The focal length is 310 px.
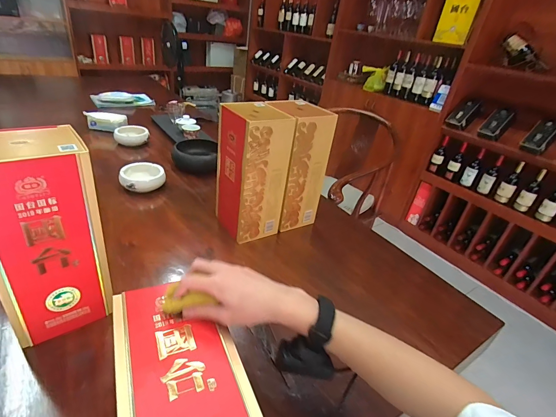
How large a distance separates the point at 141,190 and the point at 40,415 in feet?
1.94

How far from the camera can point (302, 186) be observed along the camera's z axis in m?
0.78

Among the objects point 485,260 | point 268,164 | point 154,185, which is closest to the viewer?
point 268,164

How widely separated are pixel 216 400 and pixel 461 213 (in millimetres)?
2522

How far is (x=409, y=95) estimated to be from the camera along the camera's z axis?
7.939 feet

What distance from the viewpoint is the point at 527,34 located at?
6.499 ft

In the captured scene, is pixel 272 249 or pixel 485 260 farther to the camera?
pixel 485 260

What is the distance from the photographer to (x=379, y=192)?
1.78 m

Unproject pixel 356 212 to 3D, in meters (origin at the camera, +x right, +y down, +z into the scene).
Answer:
(0.400, 0.020, 1.633)

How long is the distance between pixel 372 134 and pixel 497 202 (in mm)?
1152

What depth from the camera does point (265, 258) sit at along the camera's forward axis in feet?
2.46

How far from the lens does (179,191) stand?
961 millimetres

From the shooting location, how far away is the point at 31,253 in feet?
1.34

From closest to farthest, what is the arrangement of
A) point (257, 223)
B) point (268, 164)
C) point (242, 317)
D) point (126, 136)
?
point (242, 317)
point (268, 164)
point (257, 223)
point (126, 136)

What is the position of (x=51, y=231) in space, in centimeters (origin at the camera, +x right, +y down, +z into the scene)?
(-31.2, 3.1, 41.1)

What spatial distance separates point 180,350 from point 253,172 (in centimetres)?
39.8

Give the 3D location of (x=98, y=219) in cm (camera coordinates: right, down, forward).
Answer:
(-26.7, 1.7, 44.8)

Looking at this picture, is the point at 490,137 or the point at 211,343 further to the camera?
the point at 490,137

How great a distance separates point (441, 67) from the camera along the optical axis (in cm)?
222.8

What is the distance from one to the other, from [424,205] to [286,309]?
242.9 cm

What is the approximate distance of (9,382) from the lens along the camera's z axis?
0.43m

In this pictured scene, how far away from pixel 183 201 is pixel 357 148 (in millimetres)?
1260

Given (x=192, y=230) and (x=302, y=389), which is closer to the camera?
(x=302, y=389)
